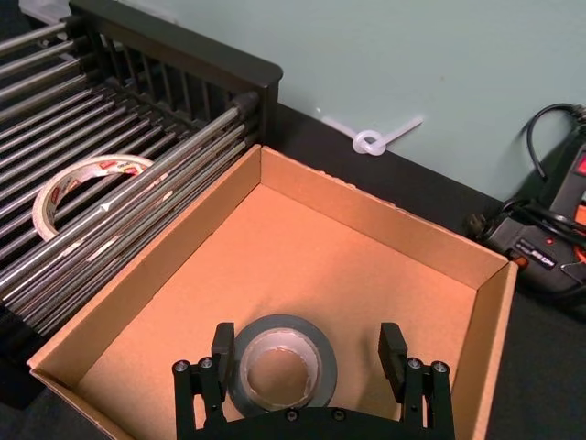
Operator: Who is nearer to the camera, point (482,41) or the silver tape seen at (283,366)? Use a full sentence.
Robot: In this photo, of point (482,41) and the silver tape seen at (283,366), the one closer to the camera is the silver tape seen at (283,366).
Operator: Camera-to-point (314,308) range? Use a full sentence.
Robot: From the look of it, point (314,308) is 23.9 cm from the camera.
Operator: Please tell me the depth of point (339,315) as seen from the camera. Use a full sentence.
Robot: Looking through the camera, point (339,315) is about 23.7 cm away.
